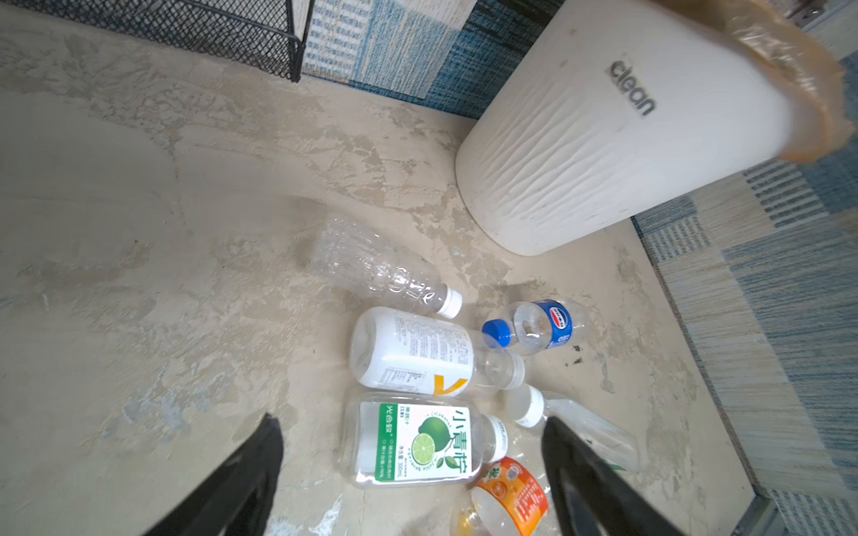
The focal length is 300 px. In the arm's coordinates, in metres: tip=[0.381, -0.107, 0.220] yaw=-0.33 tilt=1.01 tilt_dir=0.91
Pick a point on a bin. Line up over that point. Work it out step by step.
Bin: pixel (603, 153)
Spot straight below the gripper: (308, 423)
Error right in the picture ≈ 0.219 m
Error up in the picture ≈ 0.222 m
Picture right, in the arm's axes = (cos(yaw), sin(yaw)) = (cos(-0.33), sin(-0.33)) = (0.946, -0.324)
Picture up, in the arm's axes = (-sin(yaw), cos(yaw)) = (0.324, 0.946)
Move = error right × picture right + error up × picture up = 0.219 × (0.946, -0.324) + 0.222 × (0.324, 0.946) = (0.279, 0.139) m
New position = tip + move = (0.381, -0.107) + (0.279, 0.139) = (0.660, 0.032) m
Distance to move = √(0.279² + 0.139²) = 0.312 m
Lined up before the move (within 0.02 m)? 0.312 ≥ 0.02, so no
